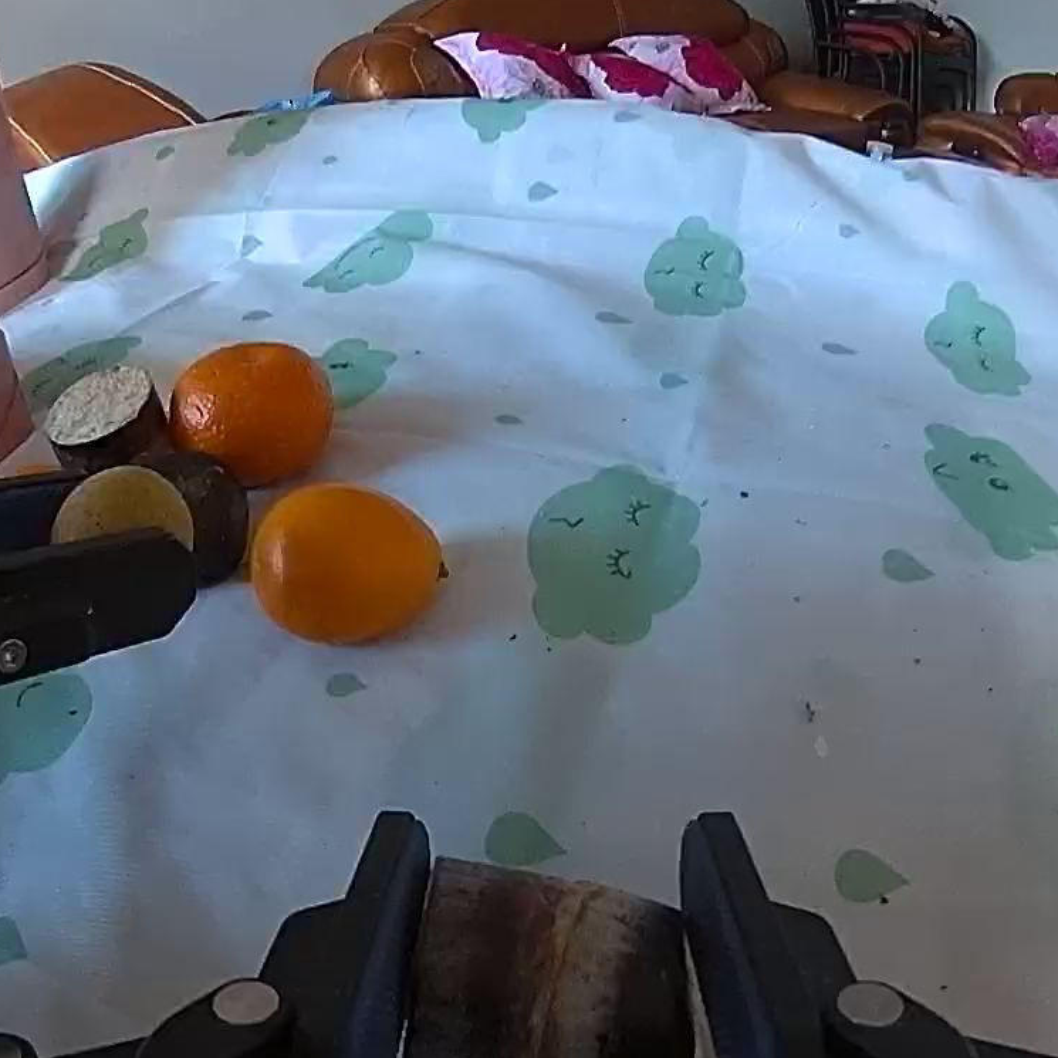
How wide does the hand have to open to take the orange located at (344,565)? No need to be exact.
~4 cm
Looking at this photo, what's the depth of the orange located at (344,565)? No need to be exact.
~18 cm
